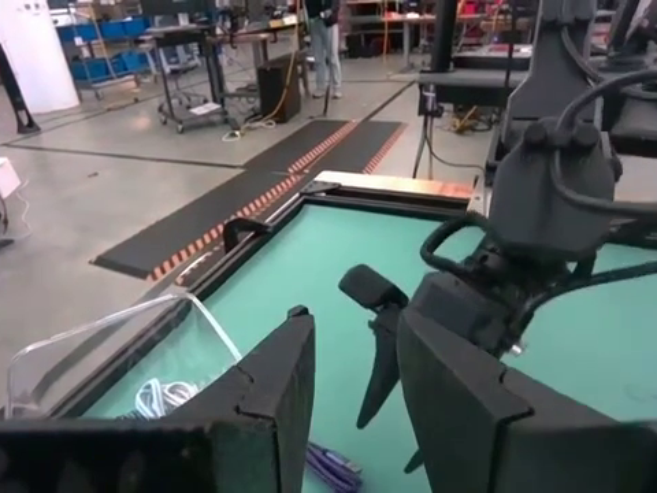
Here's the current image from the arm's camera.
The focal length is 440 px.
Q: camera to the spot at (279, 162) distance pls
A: 3.644 meters
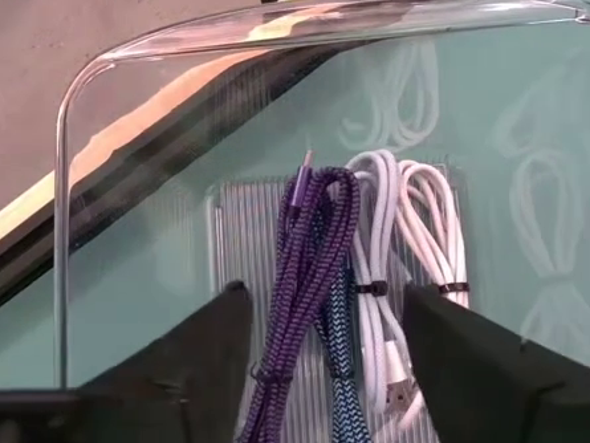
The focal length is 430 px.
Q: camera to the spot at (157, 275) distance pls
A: 0.212 meters
